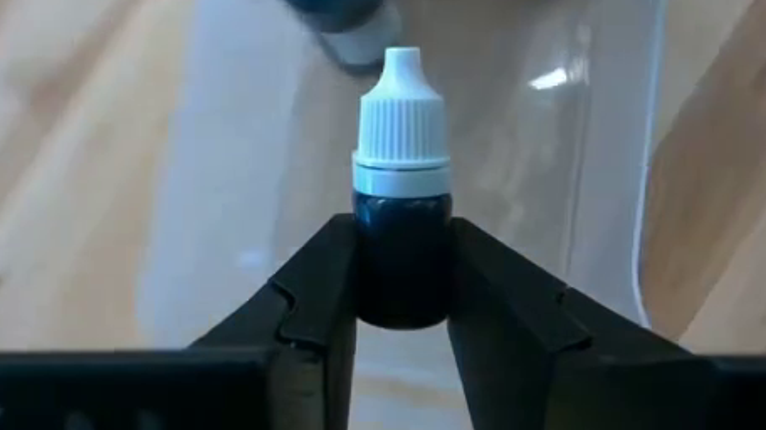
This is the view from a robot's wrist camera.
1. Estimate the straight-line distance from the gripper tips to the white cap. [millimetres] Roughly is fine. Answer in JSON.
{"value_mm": 28}
